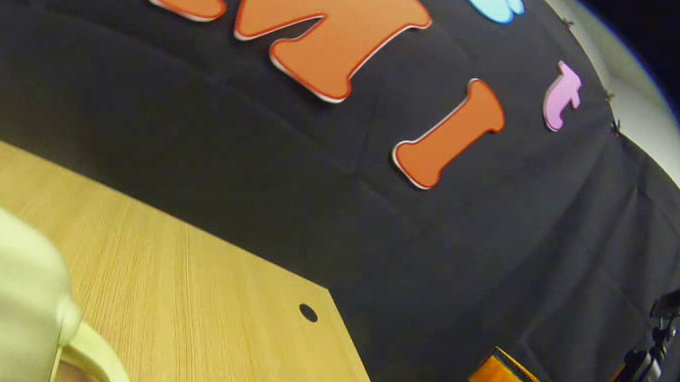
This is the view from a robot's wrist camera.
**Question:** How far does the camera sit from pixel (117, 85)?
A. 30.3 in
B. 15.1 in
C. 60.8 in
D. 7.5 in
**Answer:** B

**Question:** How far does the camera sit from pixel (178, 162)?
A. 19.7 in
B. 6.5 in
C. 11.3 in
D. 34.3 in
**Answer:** A

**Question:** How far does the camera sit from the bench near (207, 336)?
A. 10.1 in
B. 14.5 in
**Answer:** B

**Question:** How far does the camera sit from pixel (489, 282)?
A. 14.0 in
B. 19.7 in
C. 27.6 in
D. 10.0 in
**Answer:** C

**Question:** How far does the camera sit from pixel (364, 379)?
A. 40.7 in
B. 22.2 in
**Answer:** B

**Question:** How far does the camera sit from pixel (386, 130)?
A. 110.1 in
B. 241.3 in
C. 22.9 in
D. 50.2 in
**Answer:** C

